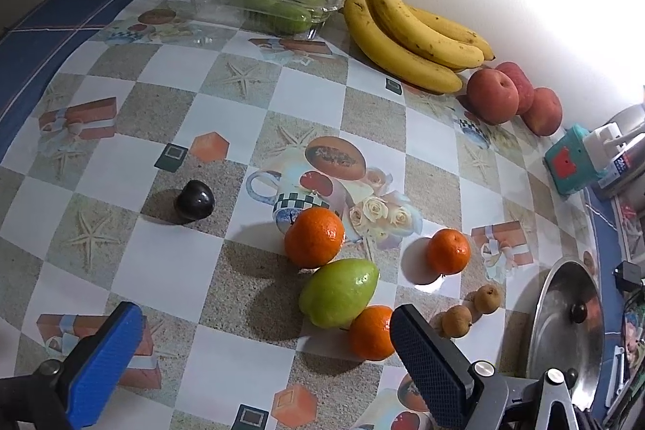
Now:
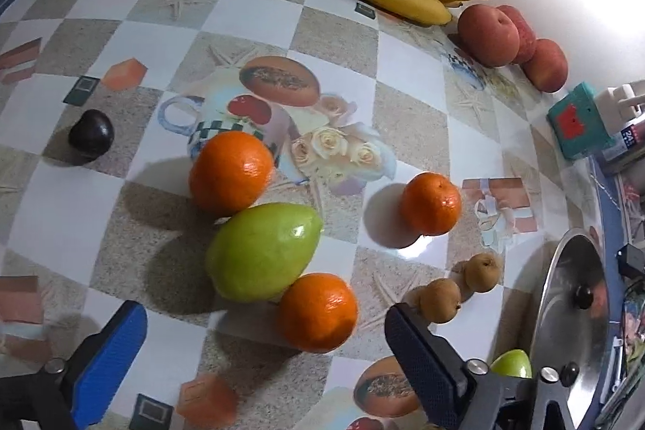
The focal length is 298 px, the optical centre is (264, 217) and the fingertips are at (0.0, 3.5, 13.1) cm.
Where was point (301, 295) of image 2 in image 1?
[368, 321]
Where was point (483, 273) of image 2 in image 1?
[488, 299]
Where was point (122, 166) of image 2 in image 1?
[220, 228]
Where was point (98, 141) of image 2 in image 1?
[204, 208]
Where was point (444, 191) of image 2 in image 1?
[458, 242]
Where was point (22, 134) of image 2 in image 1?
[116, 191]
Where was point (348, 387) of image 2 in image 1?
[393, 388]
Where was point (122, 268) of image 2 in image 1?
[228, 308]
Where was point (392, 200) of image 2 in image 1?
[420, 250]
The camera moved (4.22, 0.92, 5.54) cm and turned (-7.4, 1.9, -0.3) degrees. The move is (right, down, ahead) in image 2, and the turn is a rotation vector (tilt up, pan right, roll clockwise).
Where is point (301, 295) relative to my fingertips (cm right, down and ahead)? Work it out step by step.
In image 1: (368, 321)
Lens distortion: too large to triangulate
Depth by eye ≈ 11.9 cm
Right of the camera = (x − centre x) × depth ÷ focal length = (301 − 264) × 11.9 ÷ 298 = 1.5 cm
Down from the camera = (y − centre y) × depth ÷ focal length = (295 − 217) × 11.9 ÷ 298 = 3.1 cm
From the fingertips = (right, down, depth) − fingertips = (1.5, 3.1, 11.9) − (0.0, 3.5, 13.1) = (1.5, -0.4, -1.2) cm
Between the fingers? yes
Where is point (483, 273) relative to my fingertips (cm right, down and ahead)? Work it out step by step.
In image 1: (488, 299)
Lens distortion: too large to triangulate
Depth by eye ≈ 14.3 cm
Right of the camera ≈ 13.4 cm
Down from the camera ≈ 3.4 cm
From the fingertips = (right, down, depth) − fingertips = (13.4, 3.4, 14.3) − (0.0, 3.5, 13.1) = (13.4, -0.1, 1.2) cm
Between the fingers? no
